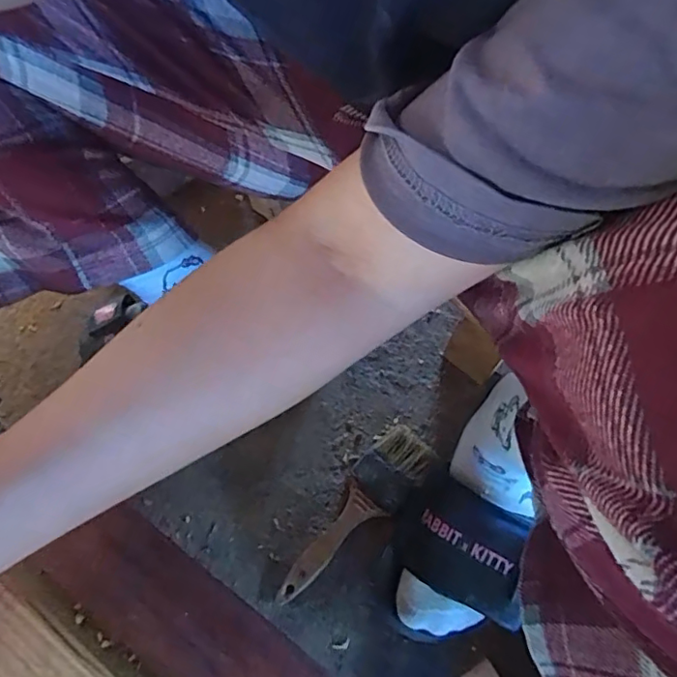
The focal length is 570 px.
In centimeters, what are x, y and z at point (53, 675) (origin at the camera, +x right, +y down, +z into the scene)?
(-14.7, 17.4, 29.4)

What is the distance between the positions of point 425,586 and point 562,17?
1.334 ft

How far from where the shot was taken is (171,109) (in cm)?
37.7

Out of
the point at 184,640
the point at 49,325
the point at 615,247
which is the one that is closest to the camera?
the point at 615,247

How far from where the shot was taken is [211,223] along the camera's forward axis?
2.115 ft

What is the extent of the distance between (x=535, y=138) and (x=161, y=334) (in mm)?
155

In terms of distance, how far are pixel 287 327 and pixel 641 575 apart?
0.462 ft

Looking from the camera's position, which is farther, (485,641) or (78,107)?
(485,641)

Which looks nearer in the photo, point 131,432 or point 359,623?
point 131,432

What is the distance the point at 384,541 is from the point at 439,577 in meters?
0.07

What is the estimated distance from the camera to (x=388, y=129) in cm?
19.3

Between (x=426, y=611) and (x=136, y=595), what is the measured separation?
231 mm

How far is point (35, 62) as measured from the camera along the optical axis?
33.6cm

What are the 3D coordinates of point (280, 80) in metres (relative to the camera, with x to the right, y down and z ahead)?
(-0.037, -0.167, 0.367)

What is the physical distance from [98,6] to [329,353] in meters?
0.26

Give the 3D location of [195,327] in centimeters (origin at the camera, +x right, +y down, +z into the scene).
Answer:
(-5.7, -0.4, 22.7)

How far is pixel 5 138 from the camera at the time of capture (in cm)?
35.2

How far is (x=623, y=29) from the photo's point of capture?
14.0cm

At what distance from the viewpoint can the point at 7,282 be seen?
0.43m

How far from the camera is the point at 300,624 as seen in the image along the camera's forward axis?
49.0cm

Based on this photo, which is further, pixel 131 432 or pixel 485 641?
pixel 485 641

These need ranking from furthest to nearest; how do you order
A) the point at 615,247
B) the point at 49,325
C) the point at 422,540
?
the point at 49,325 → the point at 422,540 → the point at 615,247

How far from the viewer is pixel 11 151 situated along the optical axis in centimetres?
35.5
